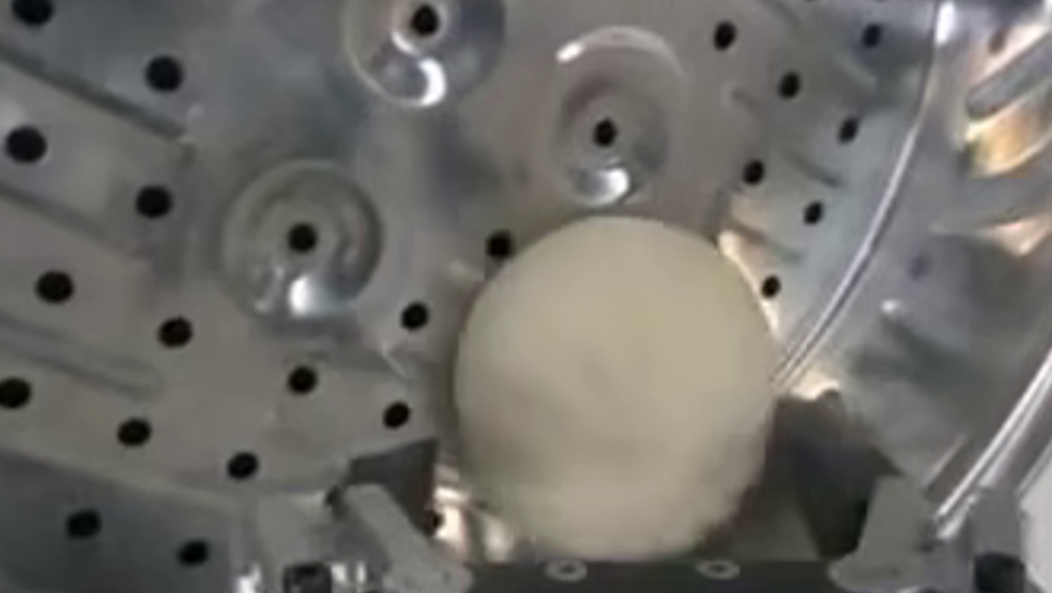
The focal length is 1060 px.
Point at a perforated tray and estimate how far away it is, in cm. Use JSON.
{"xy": [183, 97], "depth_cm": 19.6}
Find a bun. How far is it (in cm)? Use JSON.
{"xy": [616, 393], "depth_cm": 23.3}
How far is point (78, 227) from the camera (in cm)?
19.5
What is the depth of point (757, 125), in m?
0.260
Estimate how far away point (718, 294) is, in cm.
24.2
